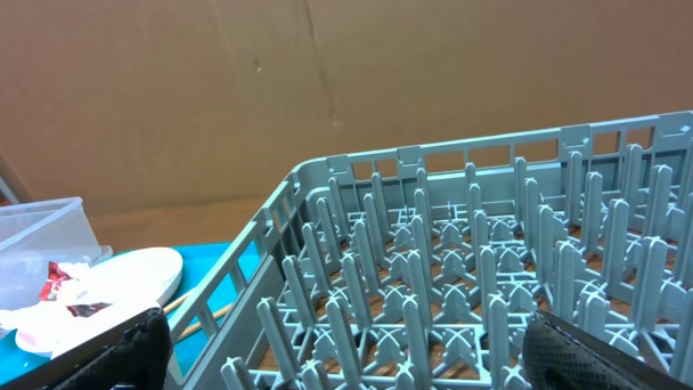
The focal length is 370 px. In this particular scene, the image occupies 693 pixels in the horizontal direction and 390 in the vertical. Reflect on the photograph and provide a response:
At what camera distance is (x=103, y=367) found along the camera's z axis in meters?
0.070

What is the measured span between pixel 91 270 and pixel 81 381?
21.48 inches

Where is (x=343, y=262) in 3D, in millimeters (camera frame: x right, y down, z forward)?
(-2, 54, 296)

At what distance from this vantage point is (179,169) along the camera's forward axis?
71.3cm

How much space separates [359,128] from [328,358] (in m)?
0.382

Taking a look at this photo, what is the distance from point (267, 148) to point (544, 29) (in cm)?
45.7

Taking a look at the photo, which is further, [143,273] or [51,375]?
[143,273]

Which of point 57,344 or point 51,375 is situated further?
point 57,344

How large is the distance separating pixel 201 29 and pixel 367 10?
0.864 ft

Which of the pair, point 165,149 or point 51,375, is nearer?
point 51,375

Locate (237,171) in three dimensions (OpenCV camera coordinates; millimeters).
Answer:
(-202, -43, 687)

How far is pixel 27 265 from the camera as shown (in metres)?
0.484

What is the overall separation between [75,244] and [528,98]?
70.3 cm

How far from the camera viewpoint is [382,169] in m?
0.485

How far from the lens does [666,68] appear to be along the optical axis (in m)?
0.481

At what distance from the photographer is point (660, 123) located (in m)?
0.389

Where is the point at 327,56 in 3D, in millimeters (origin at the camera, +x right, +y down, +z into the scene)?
(-28, -210, 559)

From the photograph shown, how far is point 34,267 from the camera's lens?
492mm

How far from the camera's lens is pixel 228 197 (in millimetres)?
720

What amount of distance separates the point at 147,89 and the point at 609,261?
0.705 metres

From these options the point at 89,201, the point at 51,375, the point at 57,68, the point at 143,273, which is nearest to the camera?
the point at 51,375

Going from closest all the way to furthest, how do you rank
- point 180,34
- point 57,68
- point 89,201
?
point 180,34 → point 57,68 → point 89,201

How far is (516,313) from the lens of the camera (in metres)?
0.312
